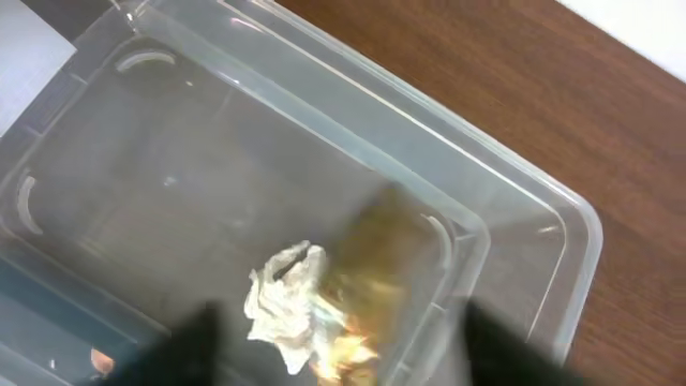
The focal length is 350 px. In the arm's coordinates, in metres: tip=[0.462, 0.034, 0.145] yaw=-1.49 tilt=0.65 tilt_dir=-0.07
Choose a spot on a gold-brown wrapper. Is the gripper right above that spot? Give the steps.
Gold-brown wrapper: pixel (375, 272)
Where the gripper would land: (319, 285)
Error right in the picture ≈ 0.043 m
Error up in the picture ≈ 0.007 m
Picture right, in the arm's axes = (cos(yaw), sin(yaw)) = (cos(-1.49), sin(-1.49)) = (0.081, -0.997)
Picture up, in the arm's axes = (-sin(yaw), cos(yaw)) = (0.997, 0.081)
Move = error right · picture right + error up · picture up = 0.043 · (0.081, -0.997) + 0.007 · (0.997, 0.081) = (0.010, -0.042) m
Goal = tip + move = (0.462, 0.034) + (0.010, -0.042) = (0.472, -0.008) m
Length of the move = √(0.010² + (-0.042)²) = 0.043 m
Lined up (within 0.02 m)? 0.043 ≥ 0.02, so no
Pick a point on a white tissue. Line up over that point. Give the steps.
White tissue: pixel (281, 306)
Where the gripper would land: (319, 285)
Error right in the picture ≈ -0.022 m
Error up in the picture ≈ -0.012 m
Picture right, in the arm's axes = (cos(yaw), sin(yaw)) = (cos(-1.49), sin(-1.49)) = (0.081, -0.997)
Picture up, in the arm's axes = (-sin(yaw), cos(yaw)) = (0.997, 0.081)
Move = error right · picture right + error up · picture up = -0.022 · (0.081, -0.997) + (-0.012) · (0.997, 0.081) = (-0.014, 0.021) m
Goal = tip + move = (0.462, 0.034) + (-0.014, 0.021) = (0.448, 0.055) m
Length of the move = √((-0.014)² + 0.021²) = 0.025 m
Lined up already (within 0.02 m)? 0.025 ≥ 0.02, so no
